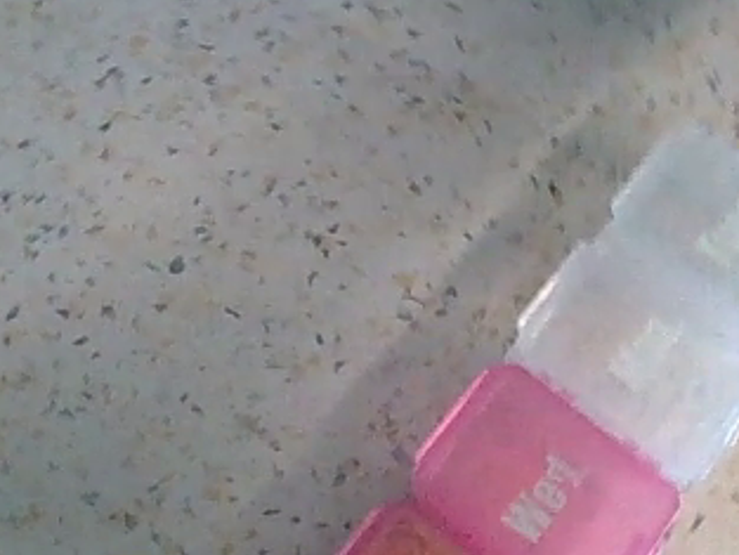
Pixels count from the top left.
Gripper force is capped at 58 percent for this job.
Depth estimate for point [69, 511], please. In cm, please. Answer in JSON. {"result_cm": 16.9}
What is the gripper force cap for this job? 58 percent
Depth reading at the tabletop at [24, 69]? In cm, please. Answer in JSON. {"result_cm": 19.4}
Tell me the distance between the camera and point [360, 138]. In cm, please. Answer in JSON. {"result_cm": 19.1}
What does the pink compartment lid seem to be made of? Translucent plastic
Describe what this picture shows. A pill organizer with pink and clear sections lies at the lower right of a pale speckled surface.
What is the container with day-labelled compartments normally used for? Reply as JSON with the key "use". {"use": "sorting and storing pills by day of the week"}
Let me check the distance from the tabletop at [24, 69] to point [397, 102]. In cm, please. Answer in JSON. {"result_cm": 7.8}
